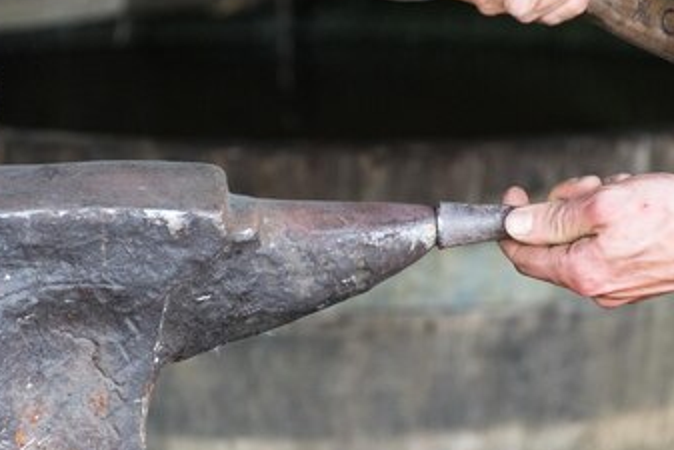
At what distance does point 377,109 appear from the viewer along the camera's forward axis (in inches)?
151

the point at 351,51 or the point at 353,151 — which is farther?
the point at 351,51

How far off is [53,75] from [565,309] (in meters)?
1.23

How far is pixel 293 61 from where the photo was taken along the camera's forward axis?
3983mm

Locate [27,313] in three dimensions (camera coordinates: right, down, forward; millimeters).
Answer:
(-226, 64, 1635)

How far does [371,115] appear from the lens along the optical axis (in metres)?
3.83

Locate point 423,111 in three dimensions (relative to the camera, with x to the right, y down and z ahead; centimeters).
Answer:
(15, -19, 379)

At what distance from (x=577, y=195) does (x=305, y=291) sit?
29 cm

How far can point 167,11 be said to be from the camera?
385 cm

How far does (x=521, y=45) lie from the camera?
3.93 metres

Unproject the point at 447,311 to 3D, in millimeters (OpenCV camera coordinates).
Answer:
(138, 108, 2815)

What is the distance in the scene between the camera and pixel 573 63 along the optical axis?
12.7 feet

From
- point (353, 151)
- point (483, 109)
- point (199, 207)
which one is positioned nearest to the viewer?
point (199, 207)

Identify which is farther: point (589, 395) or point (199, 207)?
point (589, 395)

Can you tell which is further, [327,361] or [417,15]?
[417,15]

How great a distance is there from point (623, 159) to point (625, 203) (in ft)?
3.15

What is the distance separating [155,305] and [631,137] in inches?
48.8

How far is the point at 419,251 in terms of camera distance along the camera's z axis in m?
1.72

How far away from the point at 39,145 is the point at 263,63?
1302mm

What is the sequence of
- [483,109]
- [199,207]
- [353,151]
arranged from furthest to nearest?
[483,109] → [353,151] → [199,207]

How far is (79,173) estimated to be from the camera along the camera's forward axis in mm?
1686

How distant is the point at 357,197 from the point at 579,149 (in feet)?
0.94

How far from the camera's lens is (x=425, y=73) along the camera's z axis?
3.90 m
